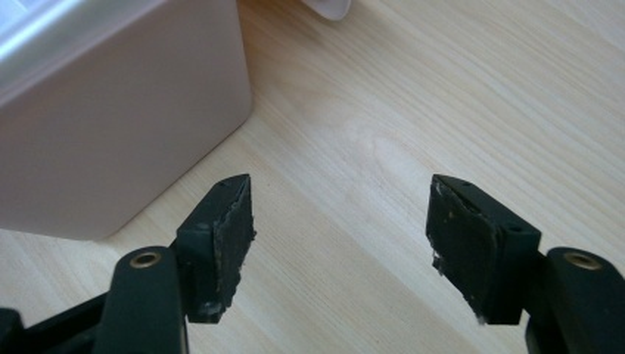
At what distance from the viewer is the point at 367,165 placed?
0.758ft

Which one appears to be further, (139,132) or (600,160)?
(600,160)

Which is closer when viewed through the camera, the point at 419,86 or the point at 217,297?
the point at 217,297

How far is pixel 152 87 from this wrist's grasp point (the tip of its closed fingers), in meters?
0.093

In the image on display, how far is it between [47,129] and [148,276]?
3.45 inches

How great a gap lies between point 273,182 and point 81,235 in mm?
115

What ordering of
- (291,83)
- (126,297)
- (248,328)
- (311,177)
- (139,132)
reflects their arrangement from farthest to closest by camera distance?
(291,83) > (311,177) > (248,328) > (139,132) > (126,297)

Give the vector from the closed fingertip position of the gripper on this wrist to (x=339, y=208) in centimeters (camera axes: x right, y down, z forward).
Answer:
(1.0, 1.5, 10.8)

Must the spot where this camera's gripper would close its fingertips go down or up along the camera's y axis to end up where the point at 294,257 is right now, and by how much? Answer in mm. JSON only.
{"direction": "down", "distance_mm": 46}

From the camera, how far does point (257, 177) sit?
0.223m

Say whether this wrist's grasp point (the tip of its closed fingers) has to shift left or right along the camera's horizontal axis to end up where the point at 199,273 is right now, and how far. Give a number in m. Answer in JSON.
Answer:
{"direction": "left", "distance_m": 0.034}

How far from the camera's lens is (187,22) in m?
0.127

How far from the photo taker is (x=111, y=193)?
6.67 inches

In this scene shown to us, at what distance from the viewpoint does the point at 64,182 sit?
138mm

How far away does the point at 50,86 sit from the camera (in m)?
0.101

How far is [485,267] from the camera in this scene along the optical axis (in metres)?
0.071

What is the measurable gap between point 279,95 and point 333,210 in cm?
9.7

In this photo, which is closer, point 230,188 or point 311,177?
point 230,188

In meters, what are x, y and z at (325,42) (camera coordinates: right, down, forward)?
(0.011, -0.111, 0.263)

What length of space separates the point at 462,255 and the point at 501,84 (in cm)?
23.5

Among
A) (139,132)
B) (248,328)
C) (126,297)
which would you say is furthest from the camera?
(248,328)

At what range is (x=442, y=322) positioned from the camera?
0.660 ft

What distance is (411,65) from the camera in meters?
0.261

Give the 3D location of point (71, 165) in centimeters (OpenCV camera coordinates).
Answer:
(-10.1, -0.4, 13.4)

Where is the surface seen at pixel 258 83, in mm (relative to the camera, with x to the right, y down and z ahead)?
(-41, -72, 247)

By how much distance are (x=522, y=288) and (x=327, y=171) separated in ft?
0.542

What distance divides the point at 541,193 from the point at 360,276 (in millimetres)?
148
